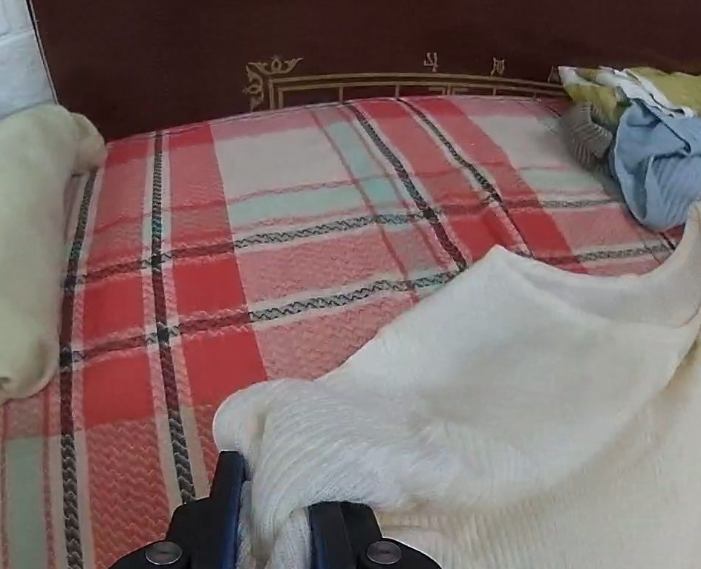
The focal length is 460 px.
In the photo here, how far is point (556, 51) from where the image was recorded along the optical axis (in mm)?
386

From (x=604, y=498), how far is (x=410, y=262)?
0.14 meters

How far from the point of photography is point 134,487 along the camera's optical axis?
139 millimetres

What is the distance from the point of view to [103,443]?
14.9cm

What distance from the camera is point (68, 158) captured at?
22.5cm

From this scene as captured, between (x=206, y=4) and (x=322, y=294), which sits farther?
(x=206, y=4)

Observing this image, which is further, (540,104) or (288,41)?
(540,104)

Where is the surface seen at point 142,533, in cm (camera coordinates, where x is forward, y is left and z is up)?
(12.8, 6.9, -8.5)

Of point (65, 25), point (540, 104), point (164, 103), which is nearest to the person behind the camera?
point (65, 25)

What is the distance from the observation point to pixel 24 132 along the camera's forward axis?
0.20m

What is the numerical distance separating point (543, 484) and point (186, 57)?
1.145ft

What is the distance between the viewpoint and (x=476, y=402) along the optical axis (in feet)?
0.52

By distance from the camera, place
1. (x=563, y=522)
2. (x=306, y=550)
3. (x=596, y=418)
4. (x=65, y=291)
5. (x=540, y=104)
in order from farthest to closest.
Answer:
(x=540, y=104)
(x=65, y=291)
(x=596, y=418)
(x=563, y=522)
(x=306, y=550)

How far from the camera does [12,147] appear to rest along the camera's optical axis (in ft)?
0.61

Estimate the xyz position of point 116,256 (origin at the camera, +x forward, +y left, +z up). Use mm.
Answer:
(215, 120, 17)

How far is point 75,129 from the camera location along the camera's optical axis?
0.803 feet

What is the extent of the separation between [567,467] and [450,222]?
14.7cm

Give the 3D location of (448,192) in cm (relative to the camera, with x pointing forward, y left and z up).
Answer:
(26.9, -6.0, 5.6)

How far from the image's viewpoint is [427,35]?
0.35 metres

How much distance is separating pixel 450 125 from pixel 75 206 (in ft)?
0.89

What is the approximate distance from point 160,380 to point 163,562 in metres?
0.12

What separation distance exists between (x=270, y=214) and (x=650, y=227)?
0.26 meters

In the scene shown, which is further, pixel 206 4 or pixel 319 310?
pixel 206 4
